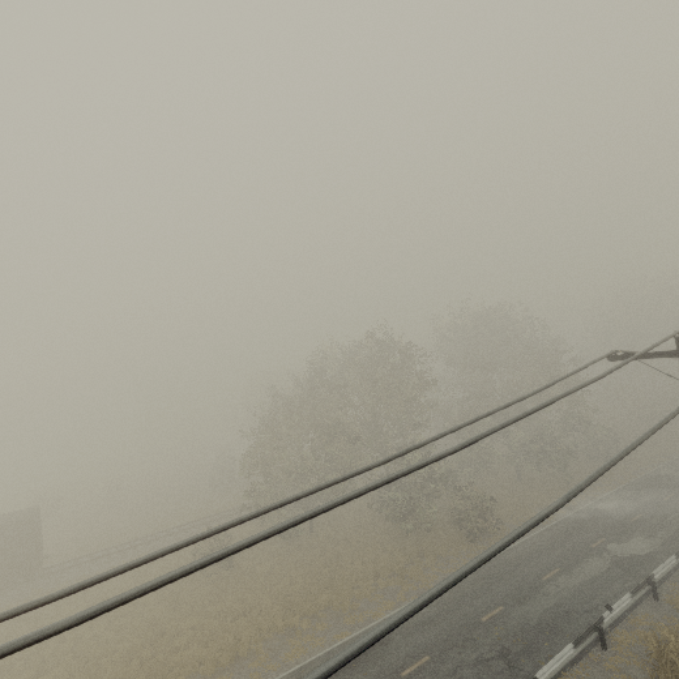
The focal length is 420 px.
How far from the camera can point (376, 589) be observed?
81.3 ft

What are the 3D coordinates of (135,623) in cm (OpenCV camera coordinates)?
(-1165, 1606, 2342)

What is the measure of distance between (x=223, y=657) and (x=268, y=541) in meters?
14.3

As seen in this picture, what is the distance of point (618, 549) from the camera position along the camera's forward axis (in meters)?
25.9

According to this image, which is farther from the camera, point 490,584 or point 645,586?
point 490,584

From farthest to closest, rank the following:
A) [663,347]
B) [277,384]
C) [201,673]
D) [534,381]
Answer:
[277,384] > [663,347] > [534,381] > [201,673]

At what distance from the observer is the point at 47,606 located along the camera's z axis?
87.0 feet

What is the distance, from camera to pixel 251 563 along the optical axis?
29.4 meters

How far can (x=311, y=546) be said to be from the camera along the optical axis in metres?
31.1

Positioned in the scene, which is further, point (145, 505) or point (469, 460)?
point (145, 505)

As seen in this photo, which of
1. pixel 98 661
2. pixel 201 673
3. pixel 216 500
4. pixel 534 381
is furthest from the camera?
pixel 216 500

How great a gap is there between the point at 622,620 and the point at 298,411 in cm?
2070

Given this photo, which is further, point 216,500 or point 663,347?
point 663,347

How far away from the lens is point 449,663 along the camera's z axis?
17915 millimetres

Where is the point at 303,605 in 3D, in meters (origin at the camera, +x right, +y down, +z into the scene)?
(-2.07, 14.29, 22.97)

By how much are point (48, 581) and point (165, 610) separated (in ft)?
40.0

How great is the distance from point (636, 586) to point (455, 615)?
8.36m
